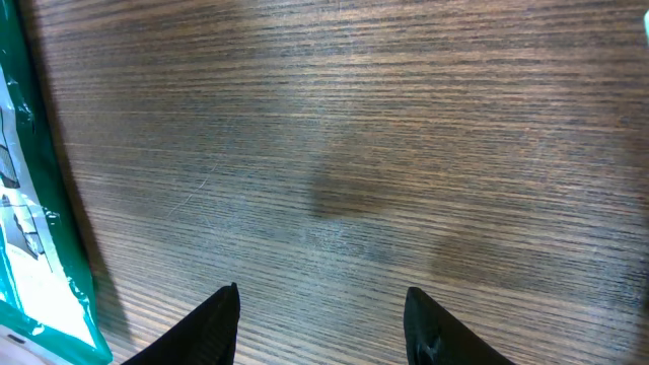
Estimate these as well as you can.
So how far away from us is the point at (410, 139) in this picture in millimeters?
about 91 mm
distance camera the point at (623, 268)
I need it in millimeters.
about 82 mm
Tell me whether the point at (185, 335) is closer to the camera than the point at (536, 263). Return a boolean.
true
